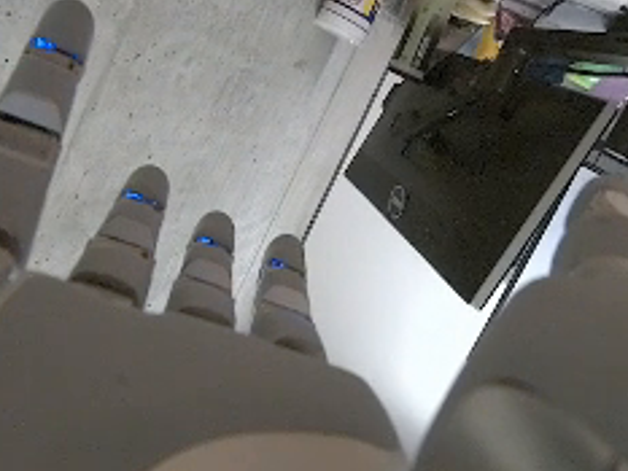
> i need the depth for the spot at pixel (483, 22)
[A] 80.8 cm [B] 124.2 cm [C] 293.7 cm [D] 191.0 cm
B
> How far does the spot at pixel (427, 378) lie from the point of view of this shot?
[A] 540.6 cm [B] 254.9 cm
B
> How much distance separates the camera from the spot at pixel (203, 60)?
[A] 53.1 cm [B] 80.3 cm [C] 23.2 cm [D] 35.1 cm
B
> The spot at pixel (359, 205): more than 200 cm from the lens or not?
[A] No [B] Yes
B
